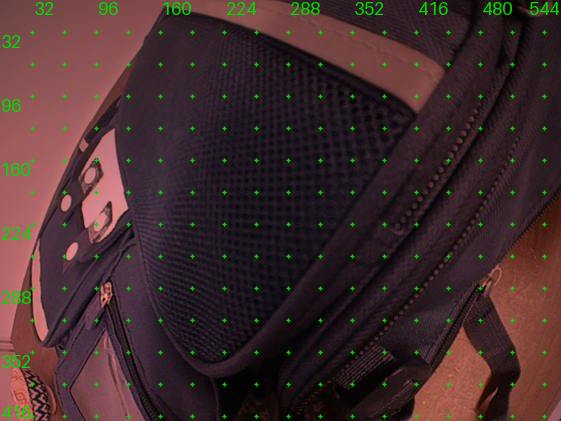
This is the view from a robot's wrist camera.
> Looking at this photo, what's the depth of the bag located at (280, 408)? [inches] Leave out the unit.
2.7
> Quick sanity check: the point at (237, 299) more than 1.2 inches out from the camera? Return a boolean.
True
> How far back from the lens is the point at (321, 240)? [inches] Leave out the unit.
2.6
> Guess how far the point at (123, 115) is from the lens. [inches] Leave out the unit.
6.3
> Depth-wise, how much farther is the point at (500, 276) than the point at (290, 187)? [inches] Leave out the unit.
3.6
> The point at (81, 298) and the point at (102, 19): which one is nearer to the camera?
point at (81, 298)
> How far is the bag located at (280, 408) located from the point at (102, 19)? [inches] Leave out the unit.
23.9
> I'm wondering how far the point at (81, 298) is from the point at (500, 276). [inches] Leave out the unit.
11.1
